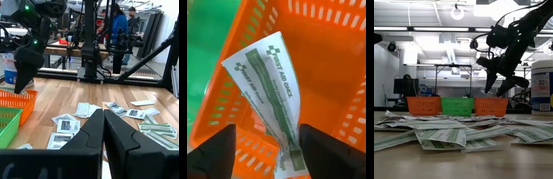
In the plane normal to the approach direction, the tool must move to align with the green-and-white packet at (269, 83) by 0.1 inches left and 1.2 inches up.
